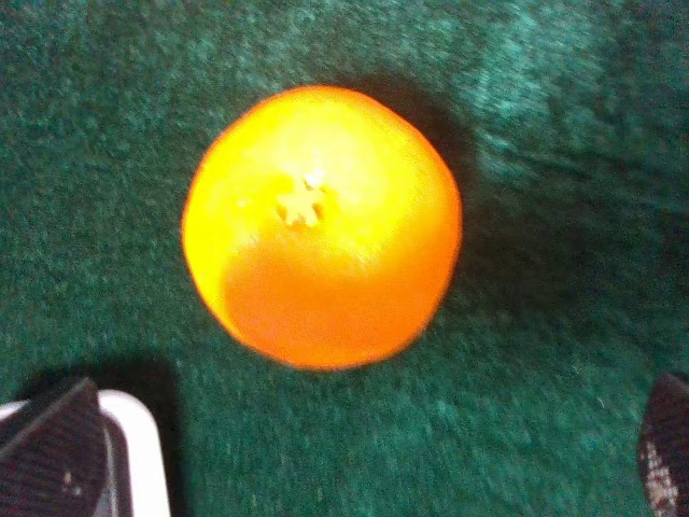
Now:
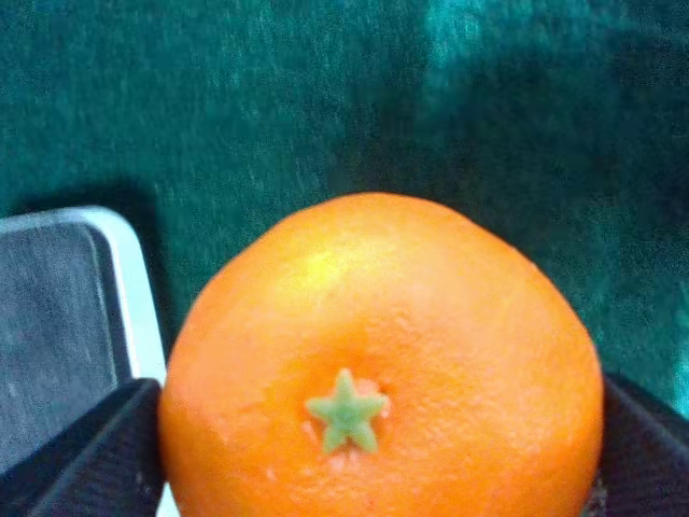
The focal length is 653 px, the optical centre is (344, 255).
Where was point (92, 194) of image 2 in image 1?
[108, 372]
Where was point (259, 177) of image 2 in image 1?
hidden
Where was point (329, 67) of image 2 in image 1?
hidden
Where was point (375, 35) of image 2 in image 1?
hidden
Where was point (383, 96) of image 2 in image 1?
hidden
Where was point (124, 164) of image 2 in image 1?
[146, 337]
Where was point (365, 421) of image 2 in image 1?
moved
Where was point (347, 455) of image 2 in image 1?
moved
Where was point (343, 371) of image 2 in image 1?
moved
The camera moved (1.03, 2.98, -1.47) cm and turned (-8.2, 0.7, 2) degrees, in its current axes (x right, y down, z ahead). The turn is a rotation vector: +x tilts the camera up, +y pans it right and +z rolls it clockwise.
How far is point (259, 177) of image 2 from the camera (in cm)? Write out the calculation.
Same point in image 1: hidden, so can't triangulate
Depth ~ 22.3 cm
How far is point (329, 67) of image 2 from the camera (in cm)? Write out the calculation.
Same point in image 1: hidden, so can't triangulate
Depth ~ 21.8 cm
